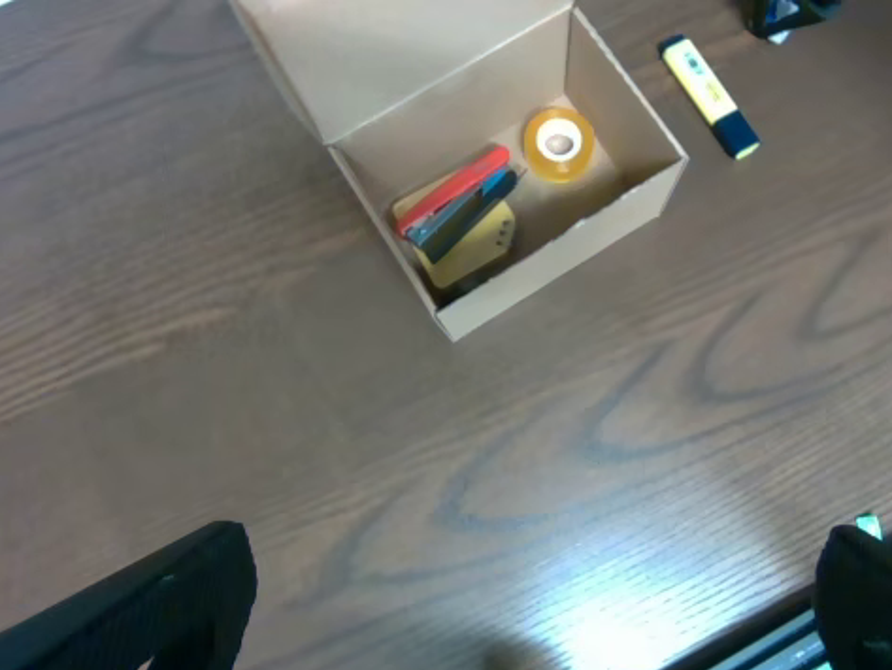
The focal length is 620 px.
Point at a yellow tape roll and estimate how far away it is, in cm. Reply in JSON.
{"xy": [559, 138], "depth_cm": 48.7}
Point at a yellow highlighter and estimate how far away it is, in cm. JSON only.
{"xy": [736, 134], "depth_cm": 48.2}
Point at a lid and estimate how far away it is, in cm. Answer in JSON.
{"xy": [363, 50], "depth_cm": 41.4}
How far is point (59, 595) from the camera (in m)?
0.440
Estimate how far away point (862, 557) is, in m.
0.083
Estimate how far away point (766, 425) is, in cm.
45.7
